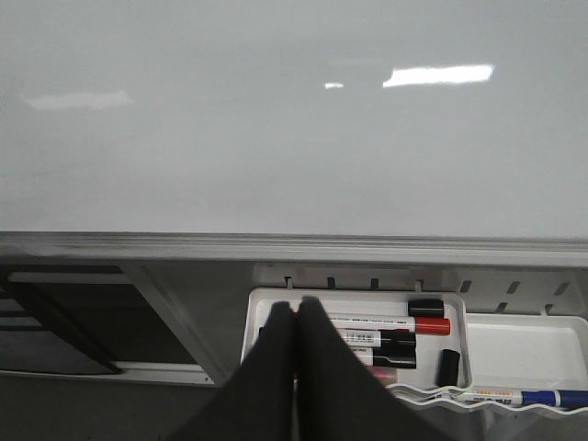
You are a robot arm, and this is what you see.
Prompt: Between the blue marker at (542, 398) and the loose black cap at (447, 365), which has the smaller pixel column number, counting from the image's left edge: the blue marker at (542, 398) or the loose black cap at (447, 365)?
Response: the loose black cap

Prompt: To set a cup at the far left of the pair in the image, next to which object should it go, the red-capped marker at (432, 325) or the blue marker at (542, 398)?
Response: the red-capped marker

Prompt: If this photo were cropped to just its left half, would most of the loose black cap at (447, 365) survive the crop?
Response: no

